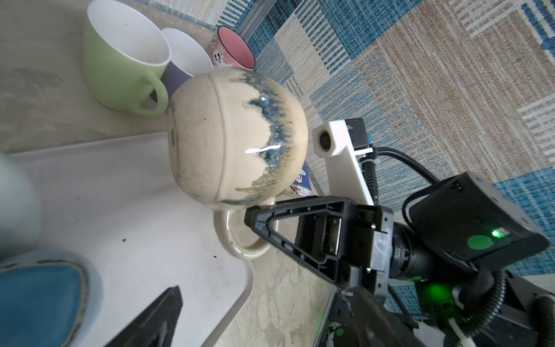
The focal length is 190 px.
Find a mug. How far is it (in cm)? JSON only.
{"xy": [238, 128], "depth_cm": 10.8}
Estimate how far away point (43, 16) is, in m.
0.23
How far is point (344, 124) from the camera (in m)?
0.18
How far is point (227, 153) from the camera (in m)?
0.11
